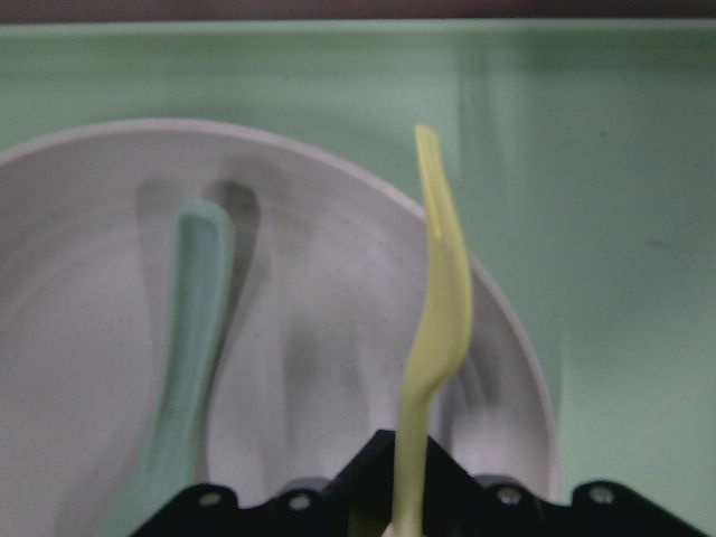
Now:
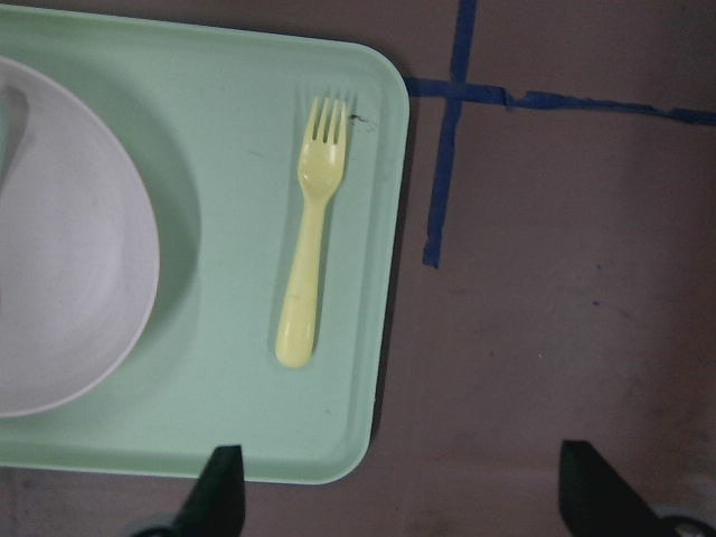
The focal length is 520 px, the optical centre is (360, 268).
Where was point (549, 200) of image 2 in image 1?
out of view
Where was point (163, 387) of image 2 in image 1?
out of view
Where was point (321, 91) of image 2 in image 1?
out of view
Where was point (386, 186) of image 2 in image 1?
out of view
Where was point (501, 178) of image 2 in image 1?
out of view
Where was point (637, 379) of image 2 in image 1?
out of view
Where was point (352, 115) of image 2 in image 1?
out of view
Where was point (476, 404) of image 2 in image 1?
out of view
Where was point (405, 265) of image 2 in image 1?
out of view
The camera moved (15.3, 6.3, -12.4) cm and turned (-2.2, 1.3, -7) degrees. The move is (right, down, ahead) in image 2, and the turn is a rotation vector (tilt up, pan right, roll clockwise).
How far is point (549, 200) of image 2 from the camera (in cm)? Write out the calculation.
Match in image 1: out of view, so can't triangulate
Depth ≈ 31.6 cm
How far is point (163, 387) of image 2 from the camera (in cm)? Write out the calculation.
Match in image 1: out of view, so can't triangulate
Depth ≈ 32.4 cm
